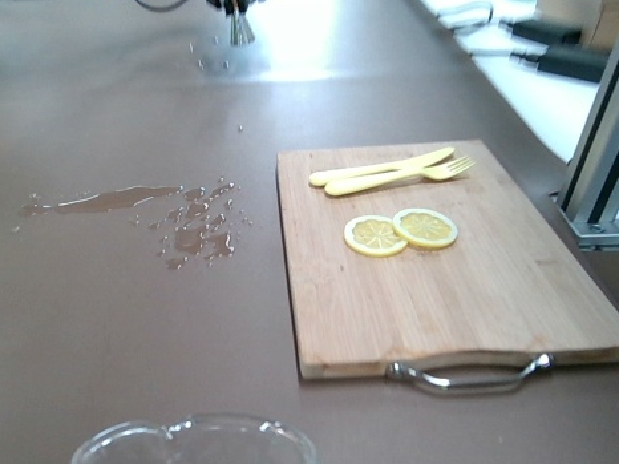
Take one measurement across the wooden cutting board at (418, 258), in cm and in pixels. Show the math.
Actual size ≈ 23.7 cm
Opposite edges: (287, 266), (567, 249)
Size in pixels = √((567 - 287)² + (266 - 249)²) = 281 px
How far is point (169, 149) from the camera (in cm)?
66.4
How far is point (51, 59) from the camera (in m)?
0.991
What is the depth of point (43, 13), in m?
1.285
